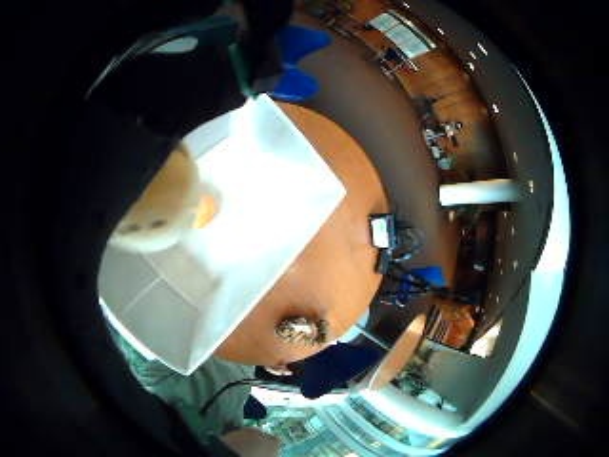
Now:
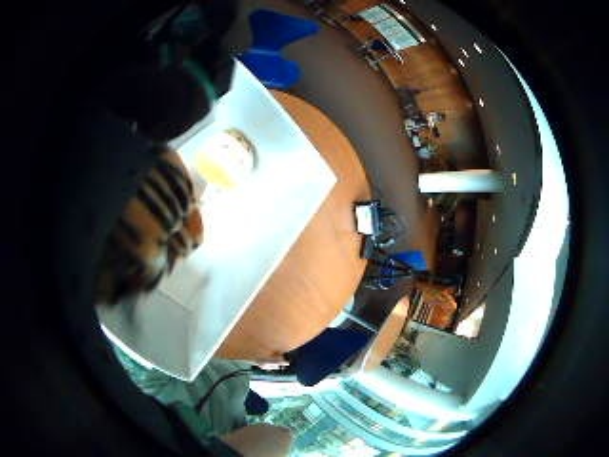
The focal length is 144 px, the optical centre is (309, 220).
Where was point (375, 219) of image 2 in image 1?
[391, 233]
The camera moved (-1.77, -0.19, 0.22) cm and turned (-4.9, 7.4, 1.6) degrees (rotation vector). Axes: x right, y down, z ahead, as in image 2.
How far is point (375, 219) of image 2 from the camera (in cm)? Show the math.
In image 1: (391, 233)
Lens distortion: too large to triangulate
Estimated depth ≈ 54.1 cm
